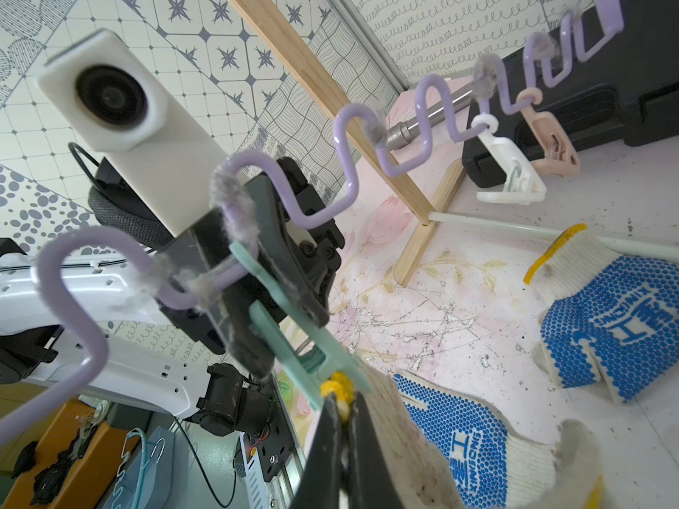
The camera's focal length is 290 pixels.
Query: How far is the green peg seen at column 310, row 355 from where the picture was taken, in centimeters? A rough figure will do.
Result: 11 cm
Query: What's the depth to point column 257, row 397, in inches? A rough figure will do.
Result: 21 in
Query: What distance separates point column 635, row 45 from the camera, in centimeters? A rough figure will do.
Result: 29 cm
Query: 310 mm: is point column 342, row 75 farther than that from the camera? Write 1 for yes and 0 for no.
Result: 1
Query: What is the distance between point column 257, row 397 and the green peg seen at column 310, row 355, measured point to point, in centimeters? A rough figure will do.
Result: 48 cm
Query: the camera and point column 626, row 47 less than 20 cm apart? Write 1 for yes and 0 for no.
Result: 0
